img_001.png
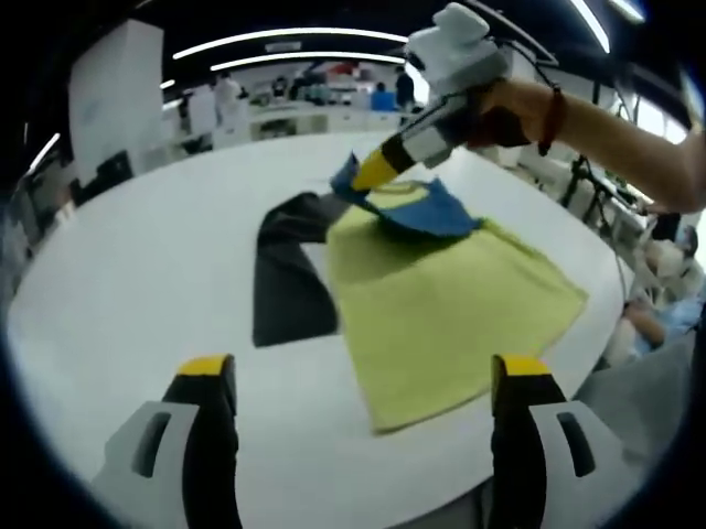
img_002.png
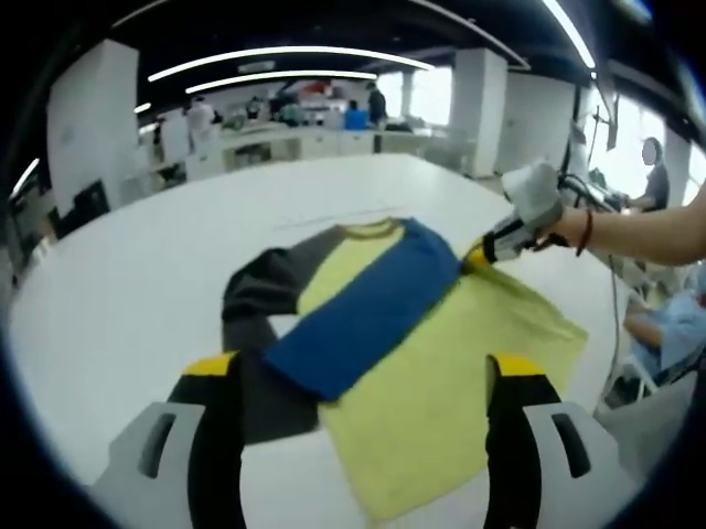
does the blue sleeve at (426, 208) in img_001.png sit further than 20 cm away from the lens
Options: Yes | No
Yes
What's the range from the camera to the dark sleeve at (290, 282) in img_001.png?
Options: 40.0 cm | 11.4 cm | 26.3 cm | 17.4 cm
26.3 cm
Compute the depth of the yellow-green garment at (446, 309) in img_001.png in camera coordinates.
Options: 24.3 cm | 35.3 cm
24.3 cm
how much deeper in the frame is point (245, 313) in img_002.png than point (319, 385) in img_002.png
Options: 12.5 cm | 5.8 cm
5.8 cm
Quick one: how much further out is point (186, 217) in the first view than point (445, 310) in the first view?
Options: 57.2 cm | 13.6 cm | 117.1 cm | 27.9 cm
13.6 cm
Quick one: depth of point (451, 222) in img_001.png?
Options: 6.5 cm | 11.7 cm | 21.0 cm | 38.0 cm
38.0 cm
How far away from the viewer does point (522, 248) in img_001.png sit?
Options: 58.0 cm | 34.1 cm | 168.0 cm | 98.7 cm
34.1 cm
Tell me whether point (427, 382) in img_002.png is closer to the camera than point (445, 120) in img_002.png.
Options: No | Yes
Yes
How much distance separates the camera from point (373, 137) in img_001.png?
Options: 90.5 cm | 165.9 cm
90.5 cm
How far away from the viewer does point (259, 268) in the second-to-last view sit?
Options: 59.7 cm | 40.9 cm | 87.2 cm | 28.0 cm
28.0 cm
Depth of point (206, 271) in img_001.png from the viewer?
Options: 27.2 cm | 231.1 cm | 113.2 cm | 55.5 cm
27.2 cm
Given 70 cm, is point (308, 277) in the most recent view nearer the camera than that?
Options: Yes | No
Yes
